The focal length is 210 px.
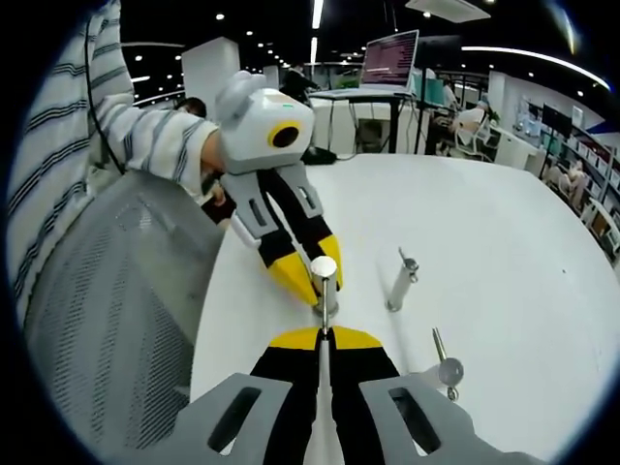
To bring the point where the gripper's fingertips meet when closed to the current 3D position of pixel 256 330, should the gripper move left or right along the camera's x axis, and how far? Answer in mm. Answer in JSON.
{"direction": "left", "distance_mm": 65}

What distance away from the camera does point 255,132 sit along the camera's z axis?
0.129 m

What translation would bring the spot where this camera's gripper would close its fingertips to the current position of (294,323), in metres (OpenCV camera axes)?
(-0.029, 0.019, 0.055)

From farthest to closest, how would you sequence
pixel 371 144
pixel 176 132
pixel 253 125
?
pixel 371 144 → pixel 176 132 → pixel 253 125

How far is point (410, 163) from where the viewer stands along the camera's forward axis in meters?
0.465

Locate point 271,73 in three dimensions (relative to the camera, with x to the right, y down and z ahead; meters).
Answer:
(-1.296, -4.381, 4.079)

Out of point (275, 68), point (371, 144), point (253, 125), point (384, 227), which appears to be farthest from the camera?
point (275, 68)

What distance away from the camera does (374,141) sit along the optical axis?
7.152ft

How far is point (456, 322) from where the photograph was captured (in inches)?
6.41

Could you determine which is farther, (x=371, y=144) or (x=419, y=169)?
(x=371, y=144)

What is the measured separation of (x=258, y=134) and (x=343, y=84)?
300.7cm

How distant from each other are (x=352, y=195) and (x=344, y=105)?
5.398ft

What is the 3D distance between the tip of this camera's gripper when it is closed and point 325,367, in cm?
5.1

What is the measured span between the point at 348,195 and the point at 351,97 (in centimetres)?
32.2

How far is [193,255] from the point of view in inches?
9.07

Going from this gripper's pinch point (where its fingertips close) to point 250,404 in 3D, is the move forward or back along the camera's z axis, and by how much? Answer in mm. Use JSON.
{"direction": "back", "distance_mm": 78}

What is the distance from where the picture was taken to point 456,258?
22.7 centimetres

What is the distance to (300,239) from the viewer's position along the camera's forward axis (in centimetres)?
19.1

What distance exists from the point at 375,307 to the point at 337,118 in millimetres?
1875

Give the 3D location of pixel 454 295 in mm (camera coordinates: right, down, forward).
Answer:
(149, 65, 186)

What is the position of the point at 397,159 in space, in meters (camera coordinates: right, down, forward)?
(0.201, -0.202, 0.481)

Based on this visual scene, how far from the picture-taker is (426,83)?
120.1 cm

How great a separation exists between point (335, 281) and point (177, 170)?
21.7 centimetres

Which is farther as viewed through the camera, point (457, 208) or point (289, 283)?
point (457, 208)

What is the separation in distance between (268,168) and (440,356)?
198mm

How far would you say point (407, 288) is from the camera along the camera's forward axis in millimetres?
158

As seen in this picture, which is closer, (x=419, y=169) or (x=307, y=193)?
(x=307, y=193)
